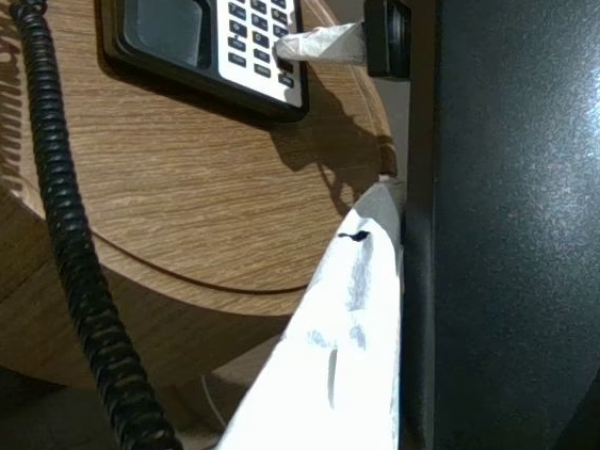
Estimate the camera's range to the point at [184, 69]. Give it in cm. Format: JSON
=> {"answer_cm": 48.0}
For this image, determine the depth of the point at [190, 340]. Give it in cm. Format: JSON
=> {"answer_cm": 45.4}
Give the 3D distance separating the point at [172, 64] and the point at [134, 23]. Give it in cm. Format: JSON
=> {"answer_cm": 3.2}
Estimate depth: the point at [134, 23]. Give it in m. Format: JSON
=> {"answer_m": 0.465}
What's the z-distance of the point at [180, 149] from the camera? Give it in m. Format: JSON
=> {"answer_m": 0.490}
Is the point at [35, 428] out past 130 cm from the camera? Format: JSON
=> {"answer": false}
